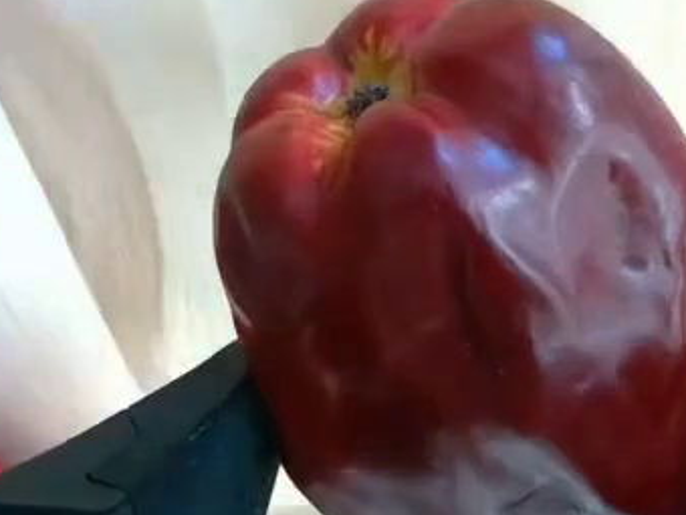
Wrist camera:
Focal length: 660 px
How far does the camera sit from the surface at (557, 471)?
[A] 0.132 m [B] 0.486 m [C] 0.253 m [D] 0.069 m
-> D
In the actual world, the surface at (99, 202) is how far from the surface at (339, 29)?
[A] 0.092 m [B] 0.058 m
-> A
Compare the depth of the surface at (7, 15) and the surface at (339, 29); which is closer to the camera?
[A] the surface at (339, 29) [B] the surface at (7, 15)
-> A
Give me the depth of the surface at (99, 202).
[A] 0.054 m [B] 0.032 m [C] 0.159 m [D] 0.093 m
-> C
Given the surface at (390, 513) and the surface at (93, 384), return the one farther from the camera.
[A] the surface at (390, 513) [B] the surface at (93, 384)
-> B
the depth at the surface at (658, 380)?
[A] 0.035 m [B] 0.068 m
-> B
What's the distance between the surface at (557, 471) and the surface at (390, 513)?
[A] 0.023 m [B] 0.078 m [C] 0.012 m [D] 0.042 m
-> A
